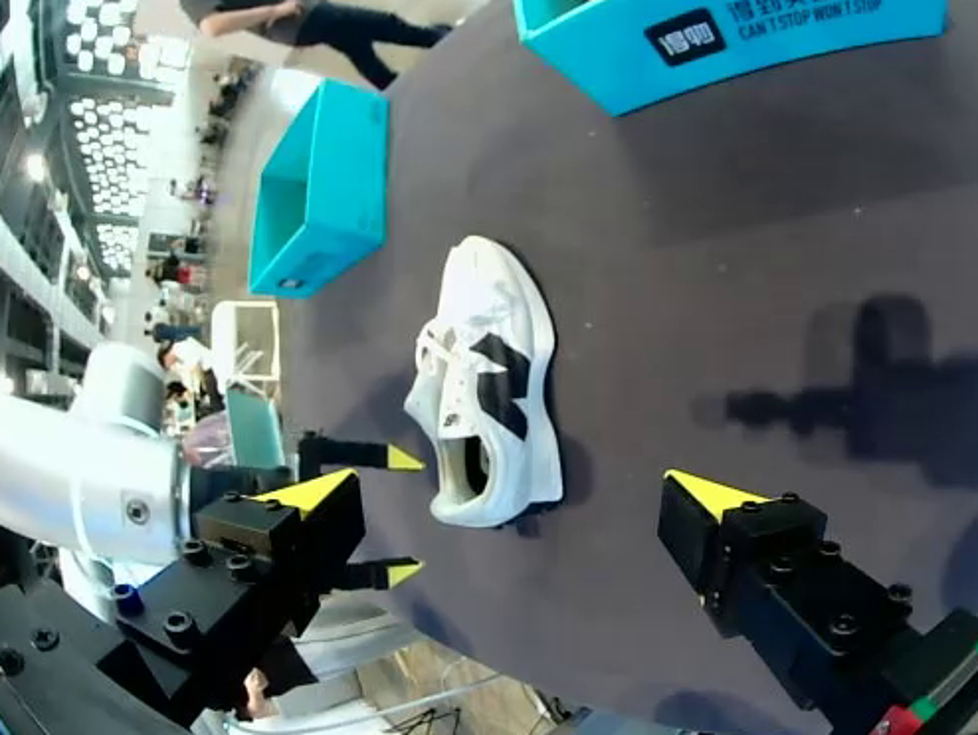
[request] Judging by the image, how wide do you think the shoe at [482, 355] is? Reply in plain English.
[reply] Edge to edge, the shoe at [482, 355] spans 12.9 cm.
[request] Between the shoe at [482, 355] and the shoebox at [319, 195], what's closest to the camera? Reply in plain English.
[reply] Of the shoe at [482, 355] and the shoebox at [319, 195], the lower depth value goes to the shoe.
